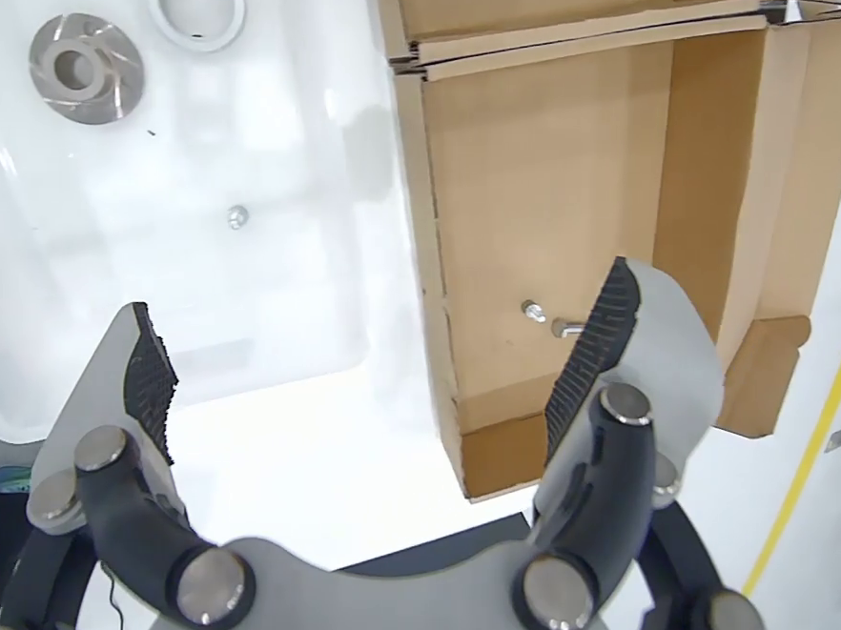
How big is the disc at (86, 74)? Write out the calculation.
Real span ~ 5.6 cm
Endpoints: (79, 13), (93, 125)
Span in the image = sqrt((93 - 79)**2 + (125 - 13)**2) = 113 px
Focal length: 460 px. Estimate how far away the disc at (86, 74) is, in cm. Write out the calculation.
Depth = focal length * real span / span in the image = 460 * 5.6 / 113 = 22.8 cm
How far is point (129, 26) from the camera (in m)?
0.243
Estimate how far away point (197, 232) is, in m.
0.297
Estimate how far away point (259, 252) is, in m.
0.311
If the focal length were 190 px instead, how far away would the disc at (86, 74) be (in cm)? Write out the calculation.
Depth = focal length * real span / span in the image = 190 * 5.6 / 113 = 9.4 cm
